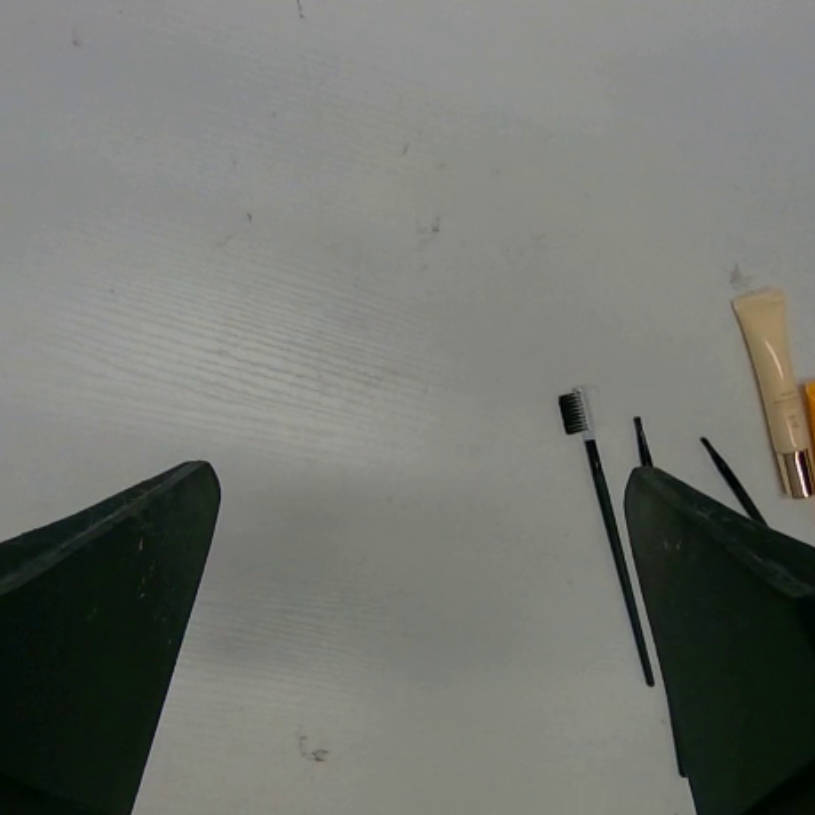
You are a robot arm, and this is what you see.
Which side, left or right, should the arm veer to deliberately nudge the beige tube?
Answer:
Right
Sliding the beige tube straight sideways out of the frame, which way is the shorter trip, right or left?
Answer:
Right
